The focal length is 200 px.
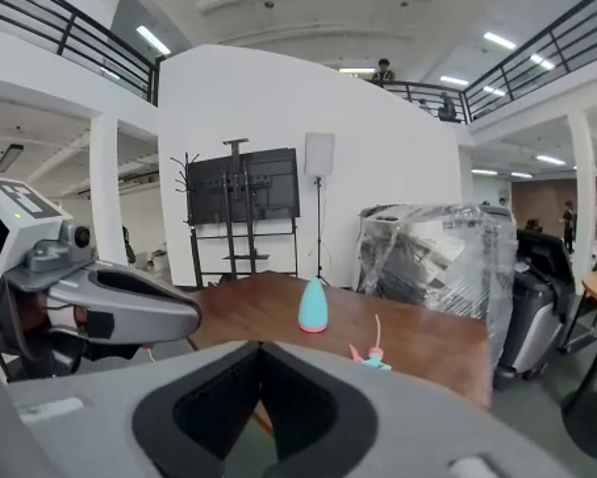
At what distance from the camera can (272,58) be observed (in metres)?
1.820

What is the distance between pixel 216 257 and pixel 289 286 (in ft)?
4.729

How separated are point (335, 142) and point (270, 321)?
1865 millimetres

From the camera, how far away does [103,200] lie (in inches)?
51.25

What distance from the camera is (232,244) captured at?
1.753 m

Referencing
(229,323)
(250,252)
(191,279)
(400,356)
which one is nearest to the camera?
(400,356)

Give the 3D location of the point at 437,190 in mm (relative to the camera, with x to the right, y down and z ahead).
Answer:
(1539, -522, 2011)

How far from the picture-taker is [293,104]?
1877 mm

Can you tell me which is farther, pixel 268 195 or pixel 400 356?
pixel 268 195

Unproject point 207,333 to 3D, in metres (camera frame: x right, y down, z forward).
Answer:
(-0.245, 0.266, 0.481)

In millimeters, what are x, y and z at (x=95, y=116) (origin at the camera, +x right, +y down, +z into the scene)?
(-1992, -1284, 1182)

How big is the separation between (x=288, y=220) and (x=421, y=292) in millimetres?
1412

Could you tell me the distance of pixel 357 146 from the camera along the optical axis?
1.924 m

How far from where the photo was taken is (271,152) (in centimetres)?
176.8

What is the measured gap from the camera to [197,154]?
1.925 meters

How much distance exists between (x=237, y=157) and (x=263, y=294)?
53.55 inches

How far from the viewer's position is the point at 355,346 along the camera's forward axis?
45.0 centimetres

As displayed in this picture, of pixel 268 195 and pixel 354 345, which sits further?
pixel 268 195

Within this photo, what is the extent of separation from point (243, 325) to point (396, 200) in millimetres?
1966

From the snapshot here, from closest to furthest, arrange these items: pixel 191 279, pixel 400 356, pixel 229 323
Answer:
pixel 400 356, pixel 229 323, pixel 191 279

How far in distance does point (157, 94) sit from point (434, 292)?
3440mm

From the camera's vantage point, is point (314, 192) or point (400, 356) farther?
point (314, 192)

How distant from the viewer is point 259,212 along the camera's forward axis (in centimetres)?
182.3
